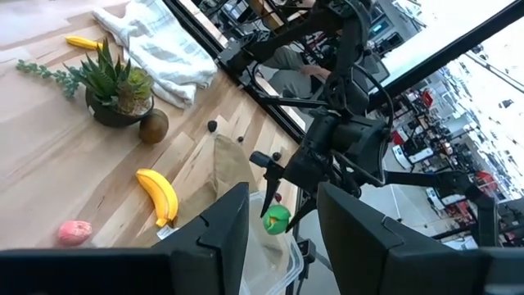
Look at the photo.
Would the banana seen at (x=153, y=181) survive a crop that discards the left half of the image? No
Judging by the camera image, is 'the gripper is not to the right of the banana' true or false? False
